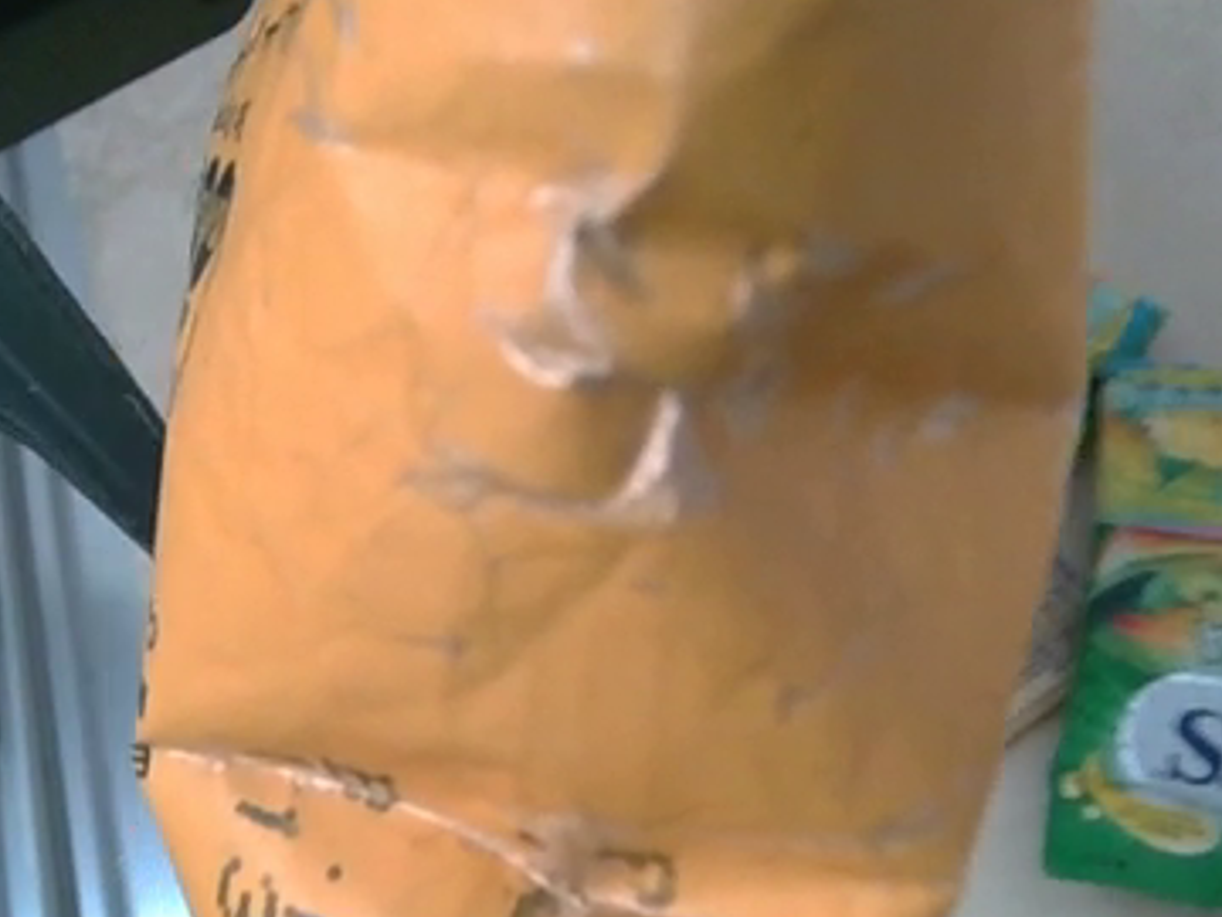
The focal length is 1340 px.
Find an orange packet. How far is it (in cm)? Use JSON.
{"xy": [633, 348], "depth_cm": 6.0}
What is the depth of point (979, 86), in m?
0.062
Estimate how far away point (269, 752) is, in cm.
7.6
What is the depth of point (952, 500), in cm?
7.0
